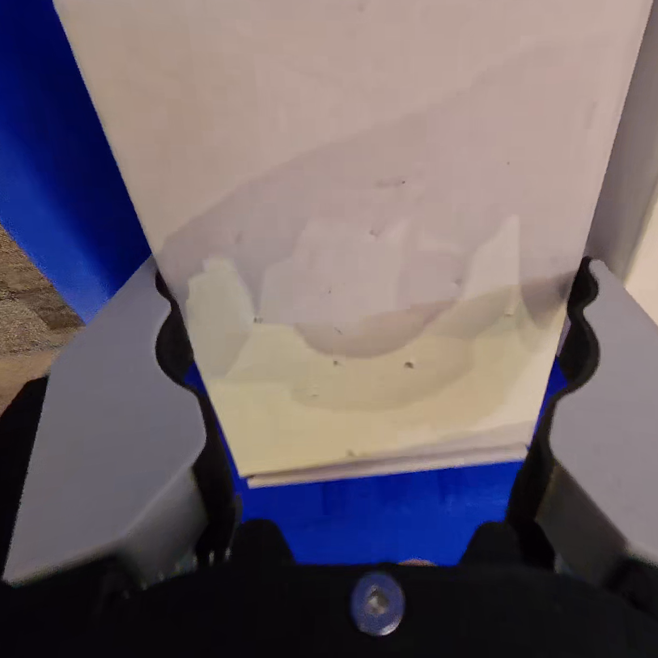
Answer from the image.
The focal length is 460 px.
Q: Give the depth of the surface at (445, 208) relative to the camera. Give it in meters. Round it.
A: 0.10
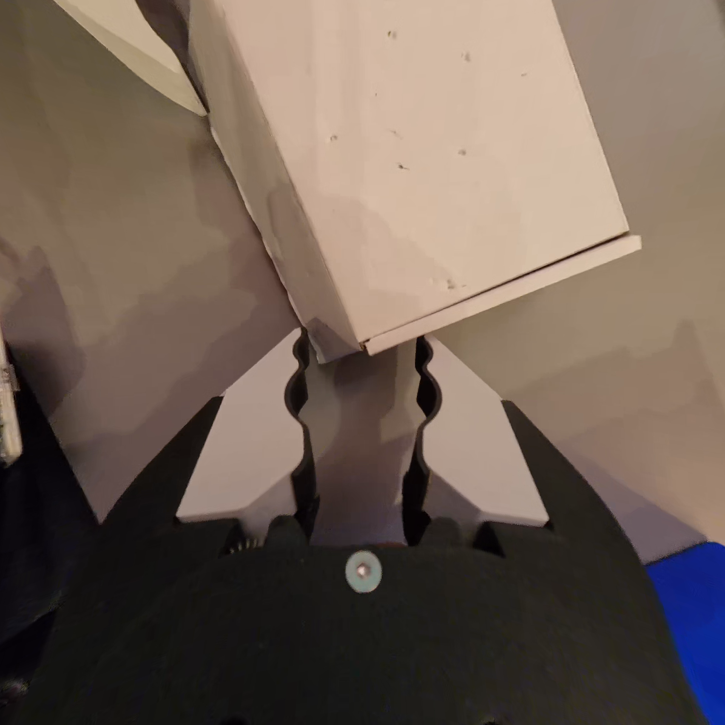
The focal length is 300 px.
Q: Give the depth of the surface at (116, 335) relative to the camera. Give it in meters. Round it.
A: 0.17
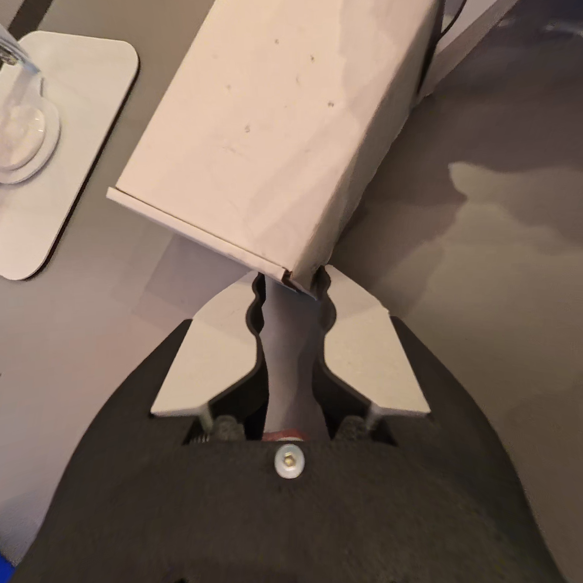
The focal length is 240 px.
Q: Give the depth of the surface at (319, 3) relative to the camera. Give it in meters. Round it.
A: 0.11
